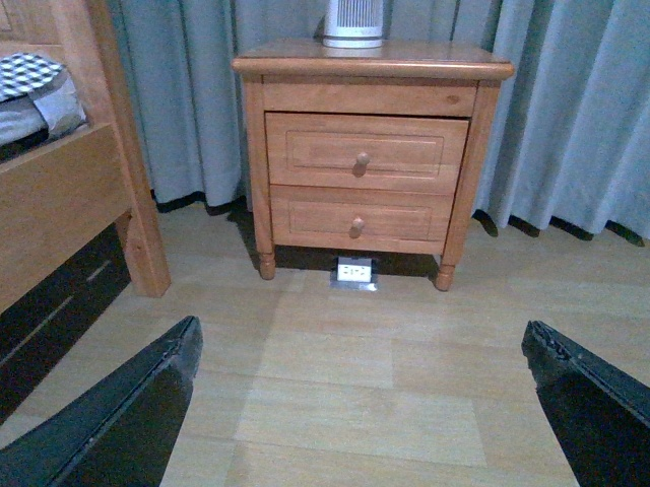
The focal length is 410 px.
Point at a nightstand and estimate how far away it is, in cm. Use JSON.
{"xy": [369, 137], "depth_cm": 76.2}
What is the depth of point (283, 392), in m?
0.697
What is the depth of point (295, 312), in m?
0.869
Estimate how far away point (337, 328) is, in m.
0.831
